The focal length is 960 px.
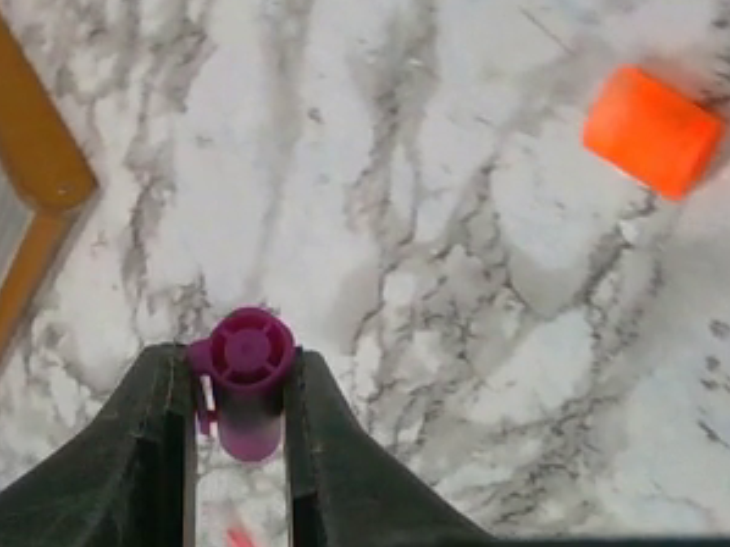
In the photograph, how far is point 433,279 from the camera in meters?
0.355

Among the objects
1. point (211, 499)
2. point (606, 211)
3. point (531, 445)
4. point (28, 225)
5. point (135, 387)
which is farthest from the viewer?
point (28, 225)

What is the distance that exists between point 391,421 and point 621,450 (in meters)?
0.110

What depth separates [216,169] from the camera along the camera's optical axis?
0.427 meters

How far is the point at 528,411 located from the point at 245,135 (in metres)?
0.163

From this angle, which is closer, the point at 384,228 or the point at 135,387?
the point at 135,387

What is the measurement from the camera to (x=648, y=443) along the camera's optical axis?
1.030 feet

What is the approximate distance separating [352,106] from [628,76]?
0.120m

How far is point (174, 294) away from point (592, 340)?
0.251 metres

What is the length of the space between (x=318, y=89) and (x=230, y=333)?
234mm

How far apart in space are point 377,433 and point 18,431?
1.498 ft

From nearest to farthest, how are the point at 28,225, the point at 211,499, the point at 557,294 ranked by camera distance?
the point at 557,294 → the point at 211,499 → the point at 28,225

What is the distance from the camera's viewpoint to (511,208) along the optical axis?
31.7 centimetres

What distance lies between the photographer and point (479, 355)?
35.3 centimetres

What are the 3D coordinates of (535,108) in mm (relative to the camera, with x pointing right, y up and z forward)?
(51, 50, 296)

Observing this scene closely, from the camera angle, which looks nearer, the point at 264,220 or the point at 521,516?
the point at 521,516

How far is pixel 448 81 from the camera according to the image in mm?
316

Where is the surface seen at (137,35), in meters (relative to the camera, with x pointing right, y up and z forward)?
(-0.105, 0.110, 0.434)

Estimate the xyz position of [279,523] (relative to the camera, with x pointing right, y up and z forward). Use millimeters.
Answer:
(-46, -132, 506)

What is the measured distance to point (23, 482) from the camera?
0.091 metres

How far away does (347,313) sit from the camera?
1.306 feet

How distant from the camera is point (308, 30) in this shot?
0.353 metres

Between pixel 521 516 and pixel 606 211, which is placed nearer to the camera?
pixel 606 211
